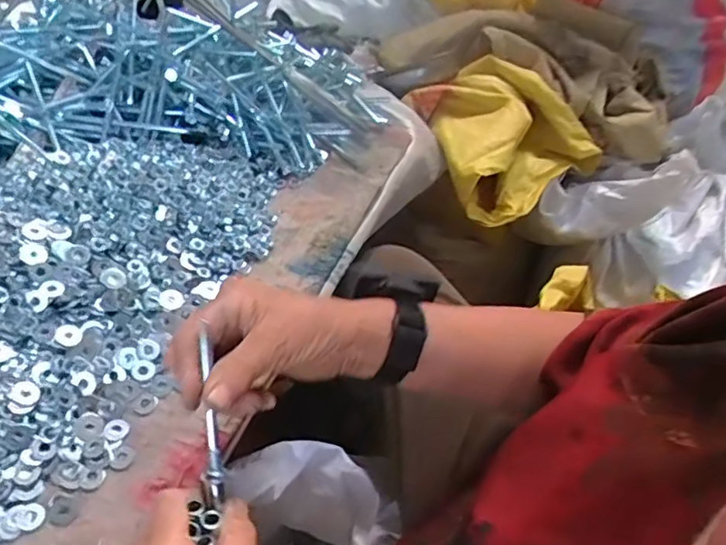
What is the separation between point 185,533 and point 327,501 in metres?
0.33

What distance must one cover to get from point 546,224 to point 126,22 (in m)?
0.60

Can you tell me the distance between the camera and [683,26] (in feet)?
3.21

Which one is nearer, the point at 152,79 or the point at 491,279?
the point at 152,79

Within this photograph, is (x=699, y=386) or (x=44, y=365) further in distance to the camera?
(x=44, y=365)

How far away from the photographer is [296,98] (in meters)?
0.70

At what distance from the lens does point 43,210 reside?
543mm

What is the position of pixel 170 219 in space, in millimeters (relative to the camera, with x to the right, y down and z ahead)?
(-182, -50, 573)

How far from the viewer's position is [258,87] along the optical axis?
694 millimetres

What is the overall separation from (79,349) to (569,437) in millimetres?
386

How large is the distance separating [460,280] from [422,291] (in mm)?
478

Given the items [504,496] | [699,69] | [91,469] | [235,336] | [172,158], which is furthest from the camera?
[699,69]

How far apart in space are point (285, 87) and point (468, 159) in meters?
0.24

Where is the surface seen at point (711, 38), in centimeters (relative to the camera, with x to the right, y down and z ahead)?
(56.6, -38.0, 98.2)

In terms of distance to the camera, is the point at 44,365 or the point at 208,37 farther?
the point at 208,37

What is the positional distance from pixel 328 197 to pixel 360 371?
0.891 feet

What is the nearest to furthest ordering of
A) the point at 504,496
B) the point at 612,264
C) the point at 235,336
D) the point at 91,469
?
1. the point at 504,496
2. the point at 235,336
3. the point at 91,469
4. the point at 612,264

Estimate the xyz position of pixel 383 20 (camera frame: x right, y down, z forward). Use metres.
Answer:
(0.035, -0.435, 1.045)

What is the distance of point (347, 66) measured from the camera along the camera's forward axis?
0.77 meters

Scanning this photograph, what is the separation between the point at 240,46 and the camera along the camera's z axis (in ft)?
2.26

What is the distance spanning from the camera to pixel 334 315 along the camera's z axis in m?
0.41

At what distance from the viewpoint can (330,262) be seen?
59.2cm

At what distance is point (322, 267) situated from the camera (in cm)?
58.7
